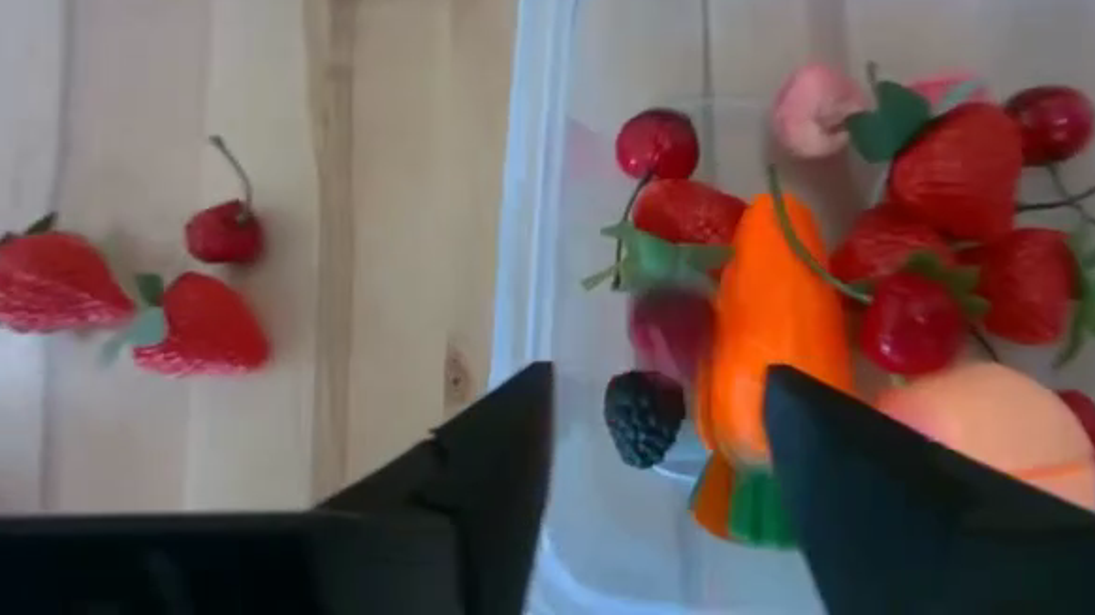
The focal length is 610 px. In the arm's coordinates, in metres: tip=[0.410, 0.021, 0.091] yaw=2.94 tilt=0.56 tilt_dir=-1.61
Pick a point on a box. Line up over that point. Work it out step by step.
Box: at (864, 446)
Spot straight below the gripper: (664, 395)
Offset right in the image ~ 0.025 m
Offset up in the image ~ -0.008 m
Image right, in the arm's axes = (cos(yaw), sin(yaw)) = (cos(2.94), sin(2.94)) = (-0.980, 0.200)
Image up, in the arm's axes = (-sin(yaw), cos(yaw)) = (-0.200, -0.980)
Move = offset right * image right + offset up * image up = 0.025 * (-0.980, 0.200) + (-0.008) * (-0.200, -0.980) = (-0.023, 0.013) m
New position = tip + move = (0.410, 0.021) + (-0.023, 0.013) = (0.387, 0.034) m
Distance to move = sqrt((-0.023)**2 + 0.013**2) = 0.026 m
Lined up before the move (within 0.02 m)? 0.026 >= 0.02, so no
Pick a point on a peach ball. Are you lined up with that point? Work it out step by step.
Peach ball: at (994, 416)
Spot straight below the gripper: (664, 395)
Offset right in the image ~ 0.073 m
Offset up in the image ~ -0.006 m
Image right, in the arm's axes = (cos(yaw), sin(yaw)) = (cos(2.94), sin(2.94)) = (-0.980, 0.200)
Image up, in the arm's axes = (-sin(yaw), cos(yaw)) = (-0.200, -0.980)
Move = offset right * image right + offset up * image up = 0.073 * (-0.980, 0.200) + (-0.006) * (-0.200, -0.980) = (-0.070, 0.020) m
New position = tip + move = (0.410, 0.021) + (-0.070, 0.020) = (0.340, 0.041) m
Distance to move = sqrt((-0.070)**2 + 0.020**2) = 0.073 m
Lined up (within 0.02 m)? 0.073 >= 0.02, so no
